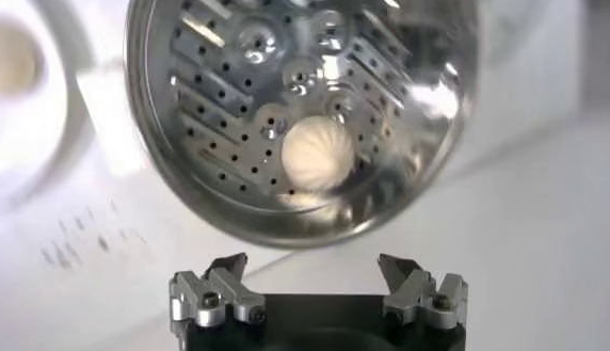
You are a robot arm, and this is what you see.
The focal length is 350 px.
Where along the depth axis is point (607,73), counting from the camera?
About 62.5 cm.
Tell me whether point (156,207) is closer to the camera than point (570,61). Yes or no?
Yes.
If you measured from the camera, would point (193,339) or point (6,15) be closer?
Point (193,339).
How do point (503,184) and point (165,13) compare, which is closer to the camera?
Point (165,13).
Checking: how far is point (570,61) from point (193,339)?
About 86.8 cm.
